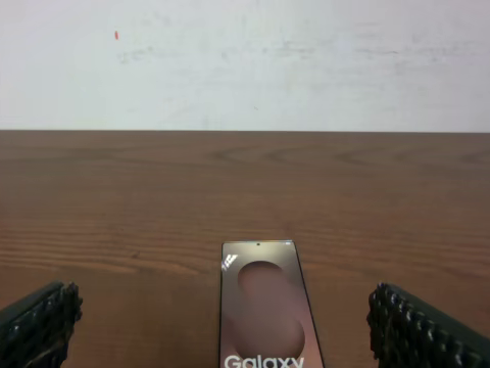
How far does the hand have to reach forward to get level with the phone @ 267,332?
115 millimeters
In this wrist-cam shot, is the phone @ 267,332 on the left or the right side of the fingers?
right
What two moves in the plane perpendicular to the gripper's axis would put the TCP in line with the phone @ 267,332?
36 millimeters right / 151 millimeters down
